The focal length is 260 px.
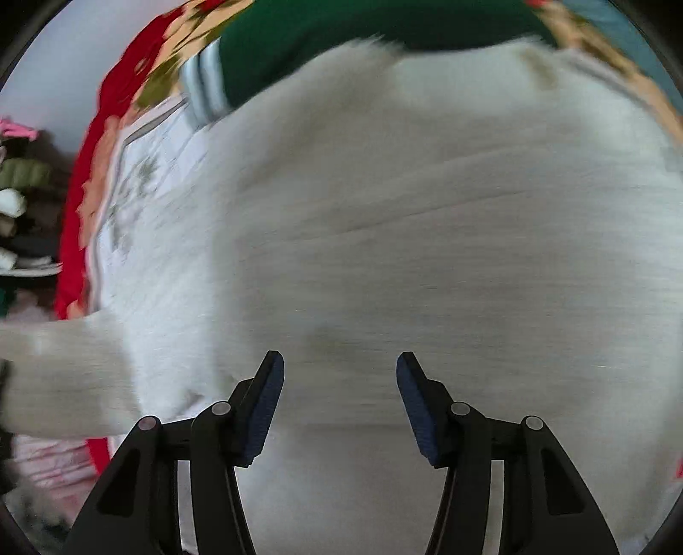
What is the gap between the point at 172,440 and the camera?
0.204 ft

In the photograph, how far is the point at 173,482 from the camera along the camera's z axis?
53 mm

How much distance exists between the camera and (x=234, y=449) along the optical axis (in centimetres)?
6.2

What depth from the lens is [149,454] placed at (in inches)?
2.00

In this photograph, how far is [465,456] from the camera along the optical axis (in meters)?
0.05

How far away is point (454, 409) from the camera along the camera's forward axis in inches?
2.91

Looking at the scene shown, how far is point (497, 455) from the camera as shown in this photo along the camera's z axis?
2.41 inches

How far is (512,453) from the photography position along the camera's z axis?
0.06m

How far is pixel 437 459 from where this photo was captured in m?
0.06
